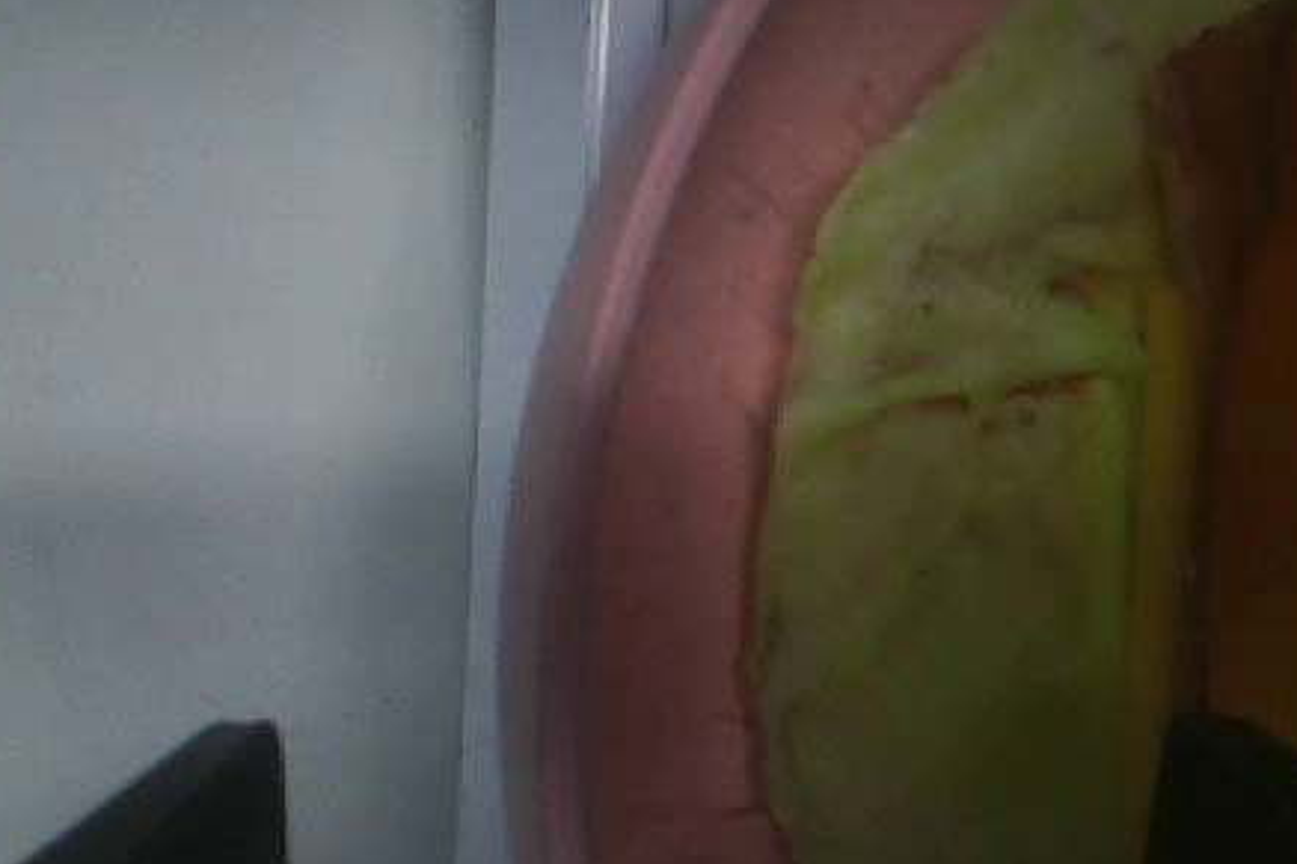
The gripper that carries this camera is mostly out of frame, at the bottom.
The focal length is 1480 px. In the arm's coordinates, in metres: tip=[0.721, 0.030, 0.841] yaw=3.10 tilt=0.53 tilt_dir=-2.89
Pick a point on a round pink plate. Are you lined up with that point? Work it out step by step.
Round pink plate: pixel (666, 770)
Where the gripper would land: (368, 543)
Offset right in the picture ~ 0.010 m
Offset up in the picture ~ -0.010 m
Picture right, in the arm's axes = (cos(yaw), sin(yaw)) = (cos(3.10), sin(3.10)) = (-0.999, 0.042)
Picture up, in the arm's axes = (-sin(yaw), cos(yaw)) = (-0.042, -0.999)
Move = offset right * picture right + offset up * picture up = 0.010 * (-0.999, 0.042) + (-0.010) * (-0.042, -0.999) = (-0.010, 0.010) m
Goal = tip + move = (0.721, 0.030) + (-0.010, 0.010) = (0.711, 0.040) m
Distance to move = sqrt((-0.010)**2 + 0.010**2) = 0.014 m
Lined up (within 0.02 m)? 0.014 < 0.02, so yes
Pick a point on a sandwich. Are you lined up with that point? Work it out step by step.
Sandwich: pixel (1019, 503)
Where the gripper would land: (368, 543)
Offset right in the picture ~ 0.051 m
Offset up in the picture ~ 0.015 m
Picture right, in the arm's axes = (cos(yaw), sin(yaw)) = (cos(3.10), sin(3.10)) = (-0.999, 0.042)
Picture up, in the arm's axes = (-sin(yaw), cos(yaw)) = (-0.042, -0.999)
Move = offset right * picture right + offset up * picture up = 0.051 * (-0.999, 0.042) + 0.015 * (-0.042, -0.999) = (-0.052, -0.013) m
Goal = tip + move = (0.721, 0.030) + (-0.052, -0.013) = (0.669, 0.017) m
Distance to move = sqrt((-0.052)**2 + (-0.013)**2) = 0.054 m
Lined up (within 0.02 m)? 0.054 >= 0.02, so no
